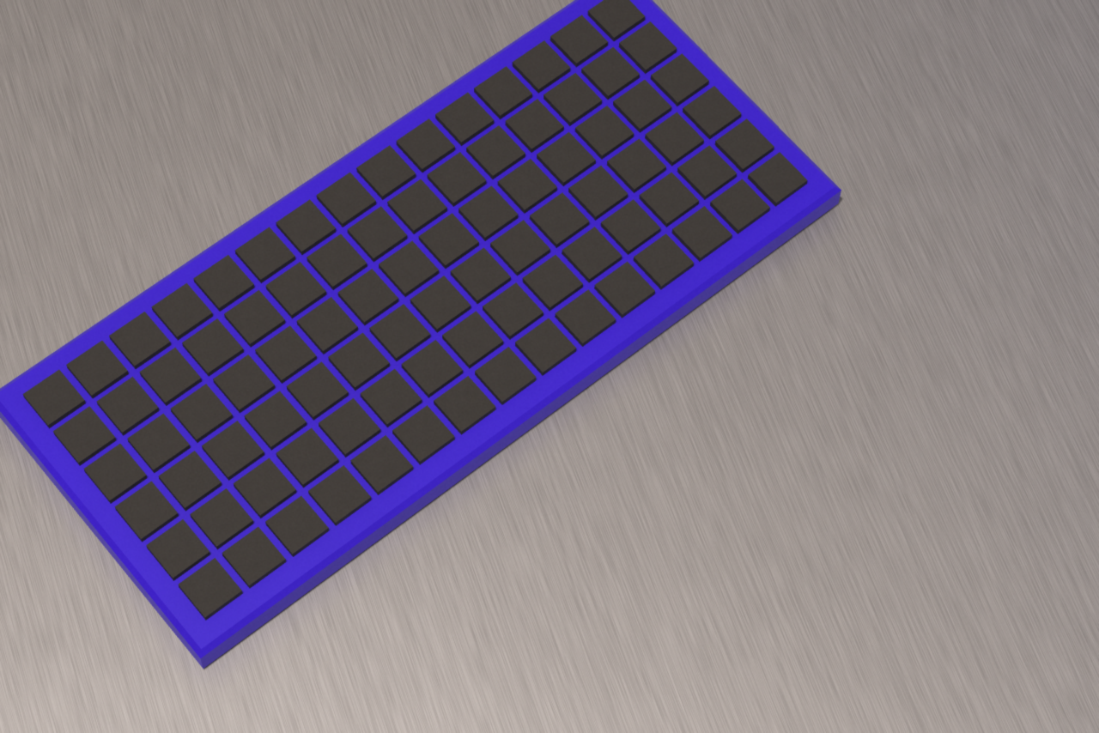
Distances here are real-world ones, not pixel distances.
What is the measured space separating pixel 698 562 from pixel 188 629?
18.3 cm

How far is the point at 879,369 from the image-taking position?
1.015 meters

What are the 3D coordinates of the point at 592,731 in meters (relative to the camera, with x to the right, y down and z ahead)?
(0.015, 0.127, 0.948)

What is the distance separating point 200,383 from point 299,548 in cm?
7.6

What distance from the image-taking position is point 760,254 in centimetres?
102.7

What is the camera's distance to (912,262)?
3.397ft

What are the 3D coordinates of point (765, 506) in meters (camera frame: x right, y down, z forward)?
(0.078, 0.051, 0.988)

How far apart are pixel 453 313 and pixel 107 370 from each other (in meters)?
0.128

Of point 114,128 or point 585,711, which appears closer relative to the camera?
point 585,711

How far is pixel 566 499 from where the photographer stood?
3.240 feet

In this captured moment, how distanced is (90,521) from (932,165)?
1.149 ft

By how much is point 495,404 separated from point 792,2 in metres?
0.221

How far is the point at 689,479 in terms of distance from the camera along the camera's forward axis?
992mm

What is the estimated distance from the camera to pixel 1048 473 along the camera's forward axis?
0.997 m

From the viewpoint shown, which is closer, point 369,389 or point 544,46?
point 369,389

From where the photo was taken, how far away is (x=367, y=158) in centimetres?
103.4

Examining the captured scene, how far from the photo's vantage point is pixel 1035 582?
978mm

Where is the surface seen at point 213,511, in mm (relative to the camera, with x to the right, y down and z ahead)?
(-119, 51, 964)

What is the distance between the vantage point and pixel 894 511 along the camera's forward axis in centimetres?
98.9

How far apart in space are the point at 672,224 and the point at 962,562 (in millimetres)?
167
